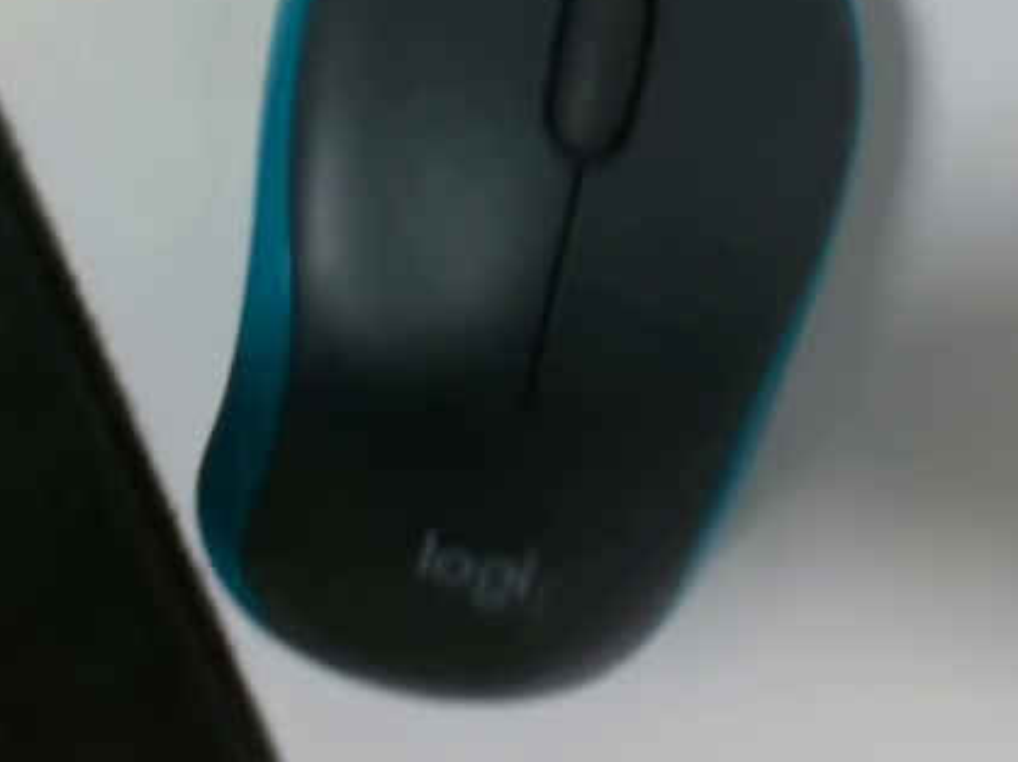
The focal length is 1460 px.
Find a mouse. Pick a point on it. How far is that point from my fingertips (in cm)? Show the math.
Where the fingertips would meet: pixel (498, 564), depth ≈ 12.0 cm
Mouse: pixel (561, 105), depth ≈ 13.0 cm
Forward = object depth − fingertip depth = 13.0 − 12.0 = 1.0 cm
Right of the fingertips ≈ 0.6 cm
Down from the fingertips ≈ -3.8 cm
Straight-line distance = √(forward² + right² + down²) = √(1.0² + 0.6² + (-3.8)²) = 4.0 cm
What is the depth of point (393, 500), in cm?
13.6
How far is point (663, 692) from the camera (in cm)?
18.9
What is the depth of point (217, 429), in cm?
14.7
